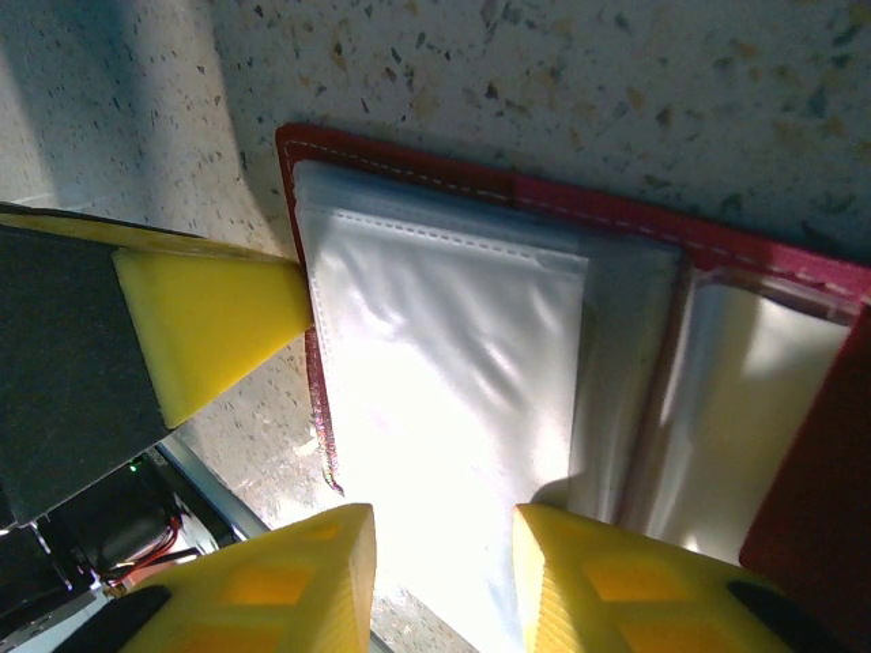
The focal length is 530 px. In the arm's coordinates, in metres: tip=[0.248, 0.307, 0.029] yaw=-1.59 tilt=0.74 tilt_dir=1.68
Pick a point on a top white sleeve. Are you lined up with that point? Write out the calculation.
Top white sleeve: at (449, 367)
Spot straight below the gripper: (480, 496)
Offset right in the picture ~ -0.006 m
Offset up in the picture ~ 0.027 m
Picture right, in the arm's axes = (cos(yaw), sin(yaw)) = (cos(-1.59), sin(-1.59)) = (-0.019, -1.000)
Picture up, in the arm's axes = (-sin(yaw), cos(yaw)) = (1.000, -0.019)
Move = offset right * picture right + offset up * picture up = -0.006 * (-0.019, -1.000) + 0.027 * (1.000, -0.019) = (0.027, 0.005) m
Goal = tip + move = (0.248, 0.307) + (0.027, 0.005) = (0.275, 0.312) m
Distance to move = sqrt(0.027**2 + 0.005**2) = 0.027 m
Lined up (within 0.02 m)? 0.027 >= 0.02, so no
